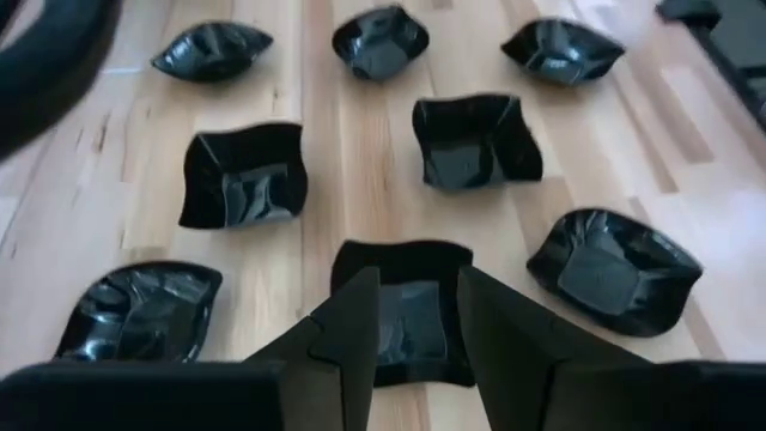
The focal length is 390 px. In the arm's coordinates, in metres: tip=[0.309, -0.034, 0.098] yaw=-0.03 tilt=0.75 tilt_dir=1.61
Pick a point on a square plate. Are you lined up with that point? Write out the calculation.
Square plate: at (407, 314)
Going straight down, the gripper lands at: (417, 341)
Offset right in the picture ~ -0.006 m
Offset up in the picture ~ 0.018 m
Picture right, in the arm's axes = (cos(yaw), sin(yaw)) = (cos(-0.03), sin(-0.03)) = (1.000, -0.030)
Picture up, in the arm's axes = (-sin(yaw), cos(yaw)) = (0.030, 1.000)
Move = offset right * picture right + offset up * picture up = -0.006 * (1.000, -0.030) + 0.018 * (0.030, 1.000) = (-0.005, 0.018) m
New position = tip + move = (0.309, -0.034) + (-0.005, 0.018) = (0.304, -0.016) m
Length of the move = sqrt((-0.005)**2 + 0.018**2) = 0.019 m
Lined up (within 0.02 m)? 0.019 < 0.02, so yes
